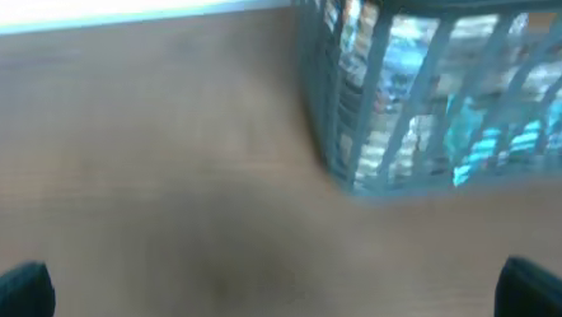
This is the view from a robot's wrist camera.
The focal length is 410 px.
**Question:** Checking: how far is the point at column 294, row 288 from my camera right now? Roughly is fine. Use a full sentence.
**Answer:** Seen from the camera, the point at column 294, row 288 lies at a depth of 15 inches.

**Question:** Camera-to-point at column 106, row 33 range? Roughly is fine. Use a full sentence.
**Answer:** The camera sees the point at column 106, row 33 at a depth of 25 inches.

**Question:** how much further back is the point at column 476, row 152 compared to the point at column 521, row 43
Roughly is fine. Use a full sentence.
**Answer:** The camera's distance to the point at column 476, row 152 is greater than its distance to the point at column 521, row 43 by 5 inches.

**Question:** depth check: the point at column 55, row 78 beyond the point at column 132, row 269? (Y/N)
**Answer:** Y

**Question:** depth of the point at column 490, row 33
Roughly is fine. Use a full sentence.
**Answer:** As far as I can tell, the point at column 490, row 33 is 10 inches from the camera.

